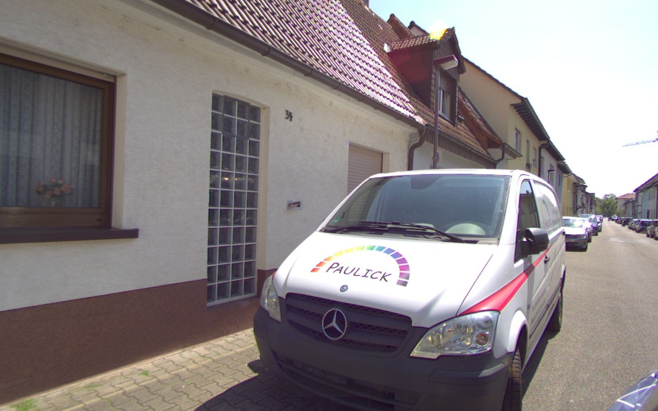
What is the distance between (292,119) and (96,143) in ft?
7.72

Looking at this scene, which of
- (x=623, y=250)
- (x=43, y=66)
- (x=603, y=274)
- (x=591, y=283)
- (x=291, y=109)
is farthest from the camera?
(x=623, y=250)

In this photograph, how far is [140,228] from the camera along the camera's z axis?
3.43 metres

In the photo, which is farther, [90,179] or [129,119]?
[90,179]

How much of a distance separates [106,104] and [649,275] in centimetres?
1228

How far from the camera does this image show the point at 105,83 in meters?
3.39

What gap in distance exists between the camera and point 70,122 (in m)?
3.45

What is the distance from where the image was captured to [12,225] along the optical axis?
286 cm

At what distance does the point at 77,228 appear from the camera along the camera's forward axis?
3177 mm

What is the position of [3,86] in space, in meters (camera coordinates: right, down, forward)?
(-2.57, -0.90, 3.01)

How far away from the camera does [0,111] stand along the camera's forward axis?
2994mm

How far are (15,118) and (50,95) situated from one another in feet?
1.16

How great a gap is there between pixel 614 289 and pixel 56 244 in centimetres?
954

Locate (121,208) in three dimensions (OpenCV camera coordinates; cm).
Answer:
(-183, 3, 341)

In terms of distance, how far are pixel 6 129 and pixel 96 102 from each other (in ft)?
2.50

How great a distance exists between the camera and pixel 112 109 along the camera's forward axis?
11.4 feet

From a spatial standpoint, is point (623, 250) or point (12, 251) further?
point (623, 250)

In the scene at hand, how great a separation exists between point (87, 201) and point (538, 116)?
21.4 m

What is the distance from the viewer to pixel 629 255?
1562 cm

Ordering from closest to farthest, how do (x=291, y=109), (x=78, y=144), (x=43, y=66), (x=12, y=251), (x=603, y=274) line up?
(x=12, y=251) → (x=43, y=66) → (x=78, y=144) → (x=291, y=109) → (x=603, y=274)

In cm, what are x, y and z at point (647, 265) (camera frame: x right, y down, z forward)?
(965, 176, 1253)

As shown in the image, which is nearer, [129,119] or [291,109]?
[129,119]

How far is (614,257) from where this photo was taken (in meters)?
14.5
